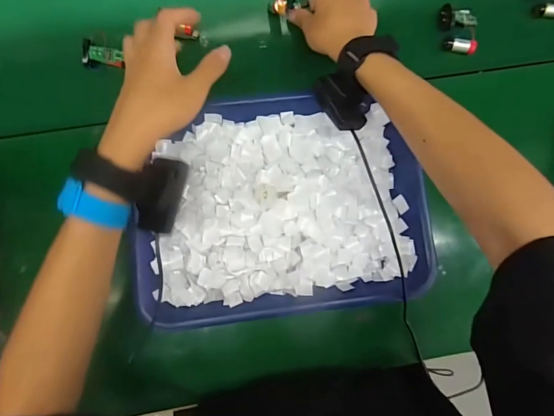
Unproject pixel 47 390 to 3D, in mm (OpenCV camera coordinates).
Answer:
(-175, 140, 280)

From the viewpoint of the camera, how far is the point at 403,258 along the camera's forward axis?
1.431 ft

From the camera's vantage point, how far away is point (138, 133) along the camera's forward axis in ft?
0.922

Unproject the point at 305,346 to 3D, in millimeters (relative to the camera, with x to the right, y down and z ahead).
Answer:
(35, 169, 447)

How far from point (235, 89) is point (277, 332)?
300mm

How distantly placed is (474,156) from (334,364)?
0.945ft

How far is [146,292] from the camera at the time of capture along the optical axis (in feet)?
1.315

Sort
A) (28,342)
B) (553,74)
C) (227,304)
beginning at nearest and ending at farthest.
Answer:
1. (28,342)
2. (227,304)
3. (553,74)

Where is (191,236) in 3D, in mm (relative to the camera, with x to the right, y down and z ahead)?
(-97, 32, 415)

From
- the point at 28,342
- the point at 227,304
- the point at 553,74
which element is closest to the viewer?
the point at 28,342

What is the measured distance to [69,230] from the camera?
279mm

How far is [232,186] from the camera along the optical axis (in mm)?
429

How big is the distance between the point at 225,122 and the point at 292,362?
0.300 metres

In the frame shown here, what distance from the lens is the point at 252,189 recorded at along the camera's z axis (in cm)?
43.0

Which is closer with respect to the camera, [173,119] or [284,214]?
[173,119]

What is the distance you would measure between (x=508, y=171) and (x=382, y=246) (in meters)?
0.179

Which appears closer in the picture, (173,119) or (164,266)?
(173,119)

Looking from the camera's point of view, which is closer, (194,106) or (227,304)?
(194,106)

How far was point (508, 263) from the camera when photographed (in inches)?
10.35

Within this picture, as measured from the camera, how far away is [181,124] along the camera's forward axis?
304 mm

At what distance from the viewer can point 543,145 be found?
499mm

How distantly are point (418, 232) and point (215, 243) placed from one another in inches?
9.26

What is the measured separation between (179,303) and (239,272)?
0.074m
